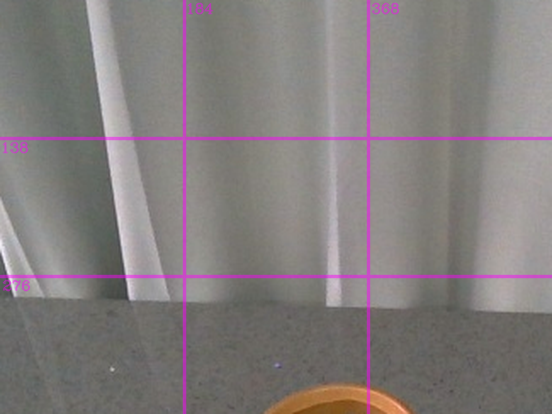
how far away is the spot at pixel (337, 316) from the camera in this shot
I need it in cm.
64
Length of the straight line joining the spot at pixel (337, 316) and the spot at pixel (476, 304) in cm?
14
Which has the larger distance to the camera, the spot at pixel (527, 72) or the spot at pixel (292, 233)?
spot at pixel (292, 233)
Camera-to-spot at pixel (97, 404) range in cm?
55
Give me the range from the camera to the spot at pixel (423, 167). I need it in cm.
58
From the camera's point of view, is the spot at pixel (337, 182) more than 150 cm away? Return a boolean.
False
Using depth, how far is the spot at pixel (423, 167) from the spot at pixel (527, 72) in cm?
12
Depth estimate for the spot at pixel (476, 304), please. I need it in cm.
64
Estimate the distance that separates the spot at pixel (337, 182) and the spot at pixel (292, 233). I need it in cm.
9
